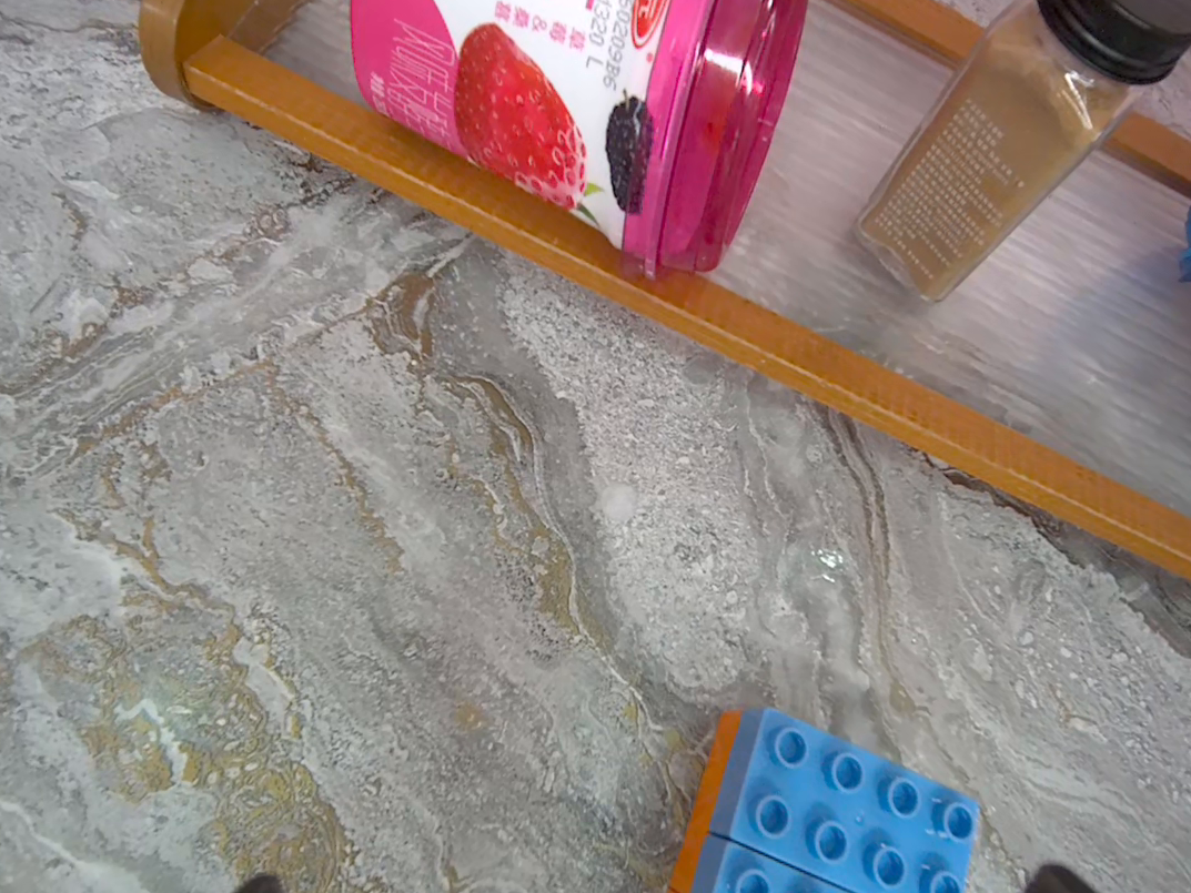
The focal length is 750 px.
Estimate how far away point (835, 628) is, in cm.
24.5
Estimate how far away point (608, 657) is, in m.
0.225
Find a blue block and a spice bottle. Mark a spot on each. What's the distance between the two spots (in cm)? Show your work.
Blue block: at (820, 805), depth ≈ 18.8 cm
Spice bottle: at (1117, 6), depth ≈ 17.8 cm
Gap across the image ≈ 19.5 cm
Depth gap = 18.8 − 17.8 = 1.0 cm
Distance = √(gap across the image² + depth gap²) = √(19.5² + 1.0²) = 19.5 cm
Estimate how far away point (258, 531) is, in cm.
21.2
